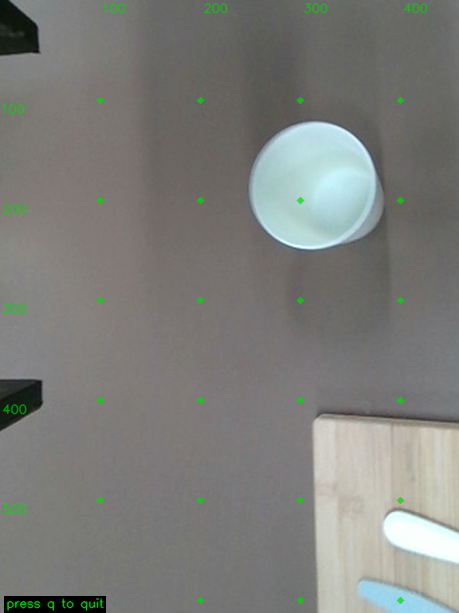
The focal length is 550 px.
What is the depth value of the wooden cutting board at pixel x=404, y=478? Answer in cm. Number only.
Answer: 36.9
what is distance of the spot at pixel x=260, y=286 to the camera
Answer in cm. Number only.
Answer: 42.3
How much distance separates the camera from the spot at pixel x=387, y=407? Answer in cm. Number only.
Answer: 38.6
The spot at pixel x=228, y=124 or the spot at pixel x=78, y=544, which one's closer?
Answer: spot at pixel x=228, y=124
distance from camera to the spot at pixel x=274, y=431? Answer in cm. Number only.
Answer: 42.4
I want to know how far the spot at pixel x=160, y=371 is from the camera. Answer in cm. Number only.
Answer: 46.7
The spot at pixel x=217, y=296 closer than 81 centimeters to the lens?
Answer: Yes.
